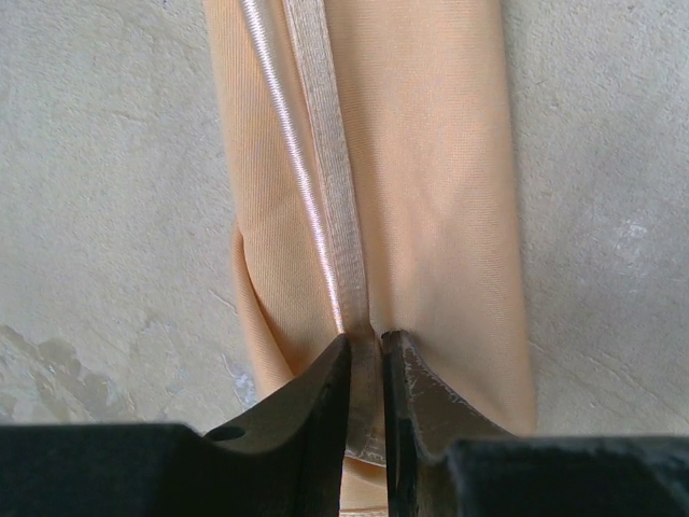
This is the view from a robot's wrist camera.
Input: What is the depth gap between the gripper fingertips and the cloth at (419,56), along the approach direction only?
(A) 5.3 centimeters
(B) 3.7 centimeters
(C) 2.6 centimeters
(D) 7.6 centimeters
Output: (B) 3.7 centimeters
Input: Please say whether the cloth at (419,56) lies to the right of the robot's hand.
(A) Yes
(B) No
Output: (A) Yes
